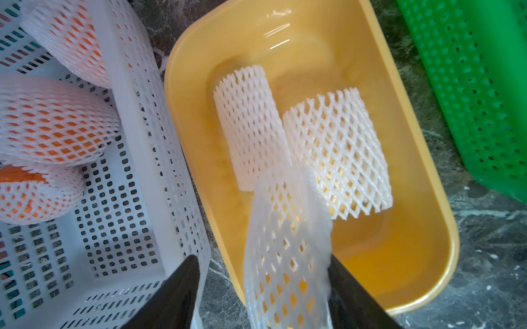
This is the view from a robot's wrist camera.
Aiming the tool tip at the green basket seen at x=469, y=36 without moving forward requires 5.0 inches right and 3.9 inches up.
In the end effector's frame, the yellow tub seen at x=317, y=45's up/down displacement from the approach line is 4.0 inches up.
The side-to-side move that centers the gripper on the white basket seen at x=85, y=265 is 9.4 inches left.
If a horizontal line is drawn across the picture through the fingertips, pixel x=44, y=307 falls below it.
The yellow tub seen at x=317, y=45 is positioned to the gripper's right.
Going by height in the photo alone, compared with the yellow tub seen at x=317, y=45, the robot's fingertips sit lower.
